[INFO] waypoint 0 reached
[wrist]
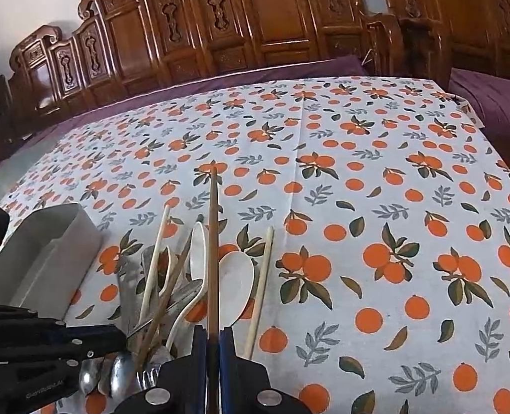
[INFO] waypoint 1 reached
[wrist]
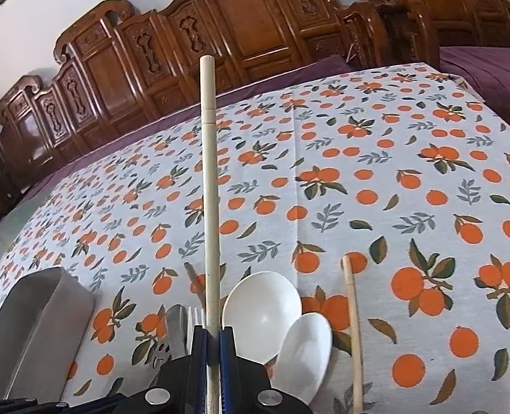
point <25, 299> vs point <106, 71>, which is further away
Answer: point <106, 71>
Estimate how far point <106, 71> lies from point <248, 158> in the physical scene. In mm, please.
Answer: 1267 mm
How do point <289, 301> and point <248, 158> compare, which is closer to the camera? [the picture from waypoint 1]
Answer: point <289, 301>
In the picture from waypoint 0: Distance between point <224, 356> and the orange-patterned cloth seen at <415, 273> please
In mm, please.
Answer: 197 mm
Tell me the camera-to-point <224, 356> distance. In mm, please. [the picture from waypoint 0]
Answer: 93 mm
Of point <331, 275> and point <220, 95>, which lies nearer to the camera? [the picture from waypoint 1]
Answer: point <331, 275>
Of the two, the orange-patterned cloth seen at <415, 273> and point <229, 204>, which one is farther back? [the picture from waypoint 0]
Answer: point <229, 204>
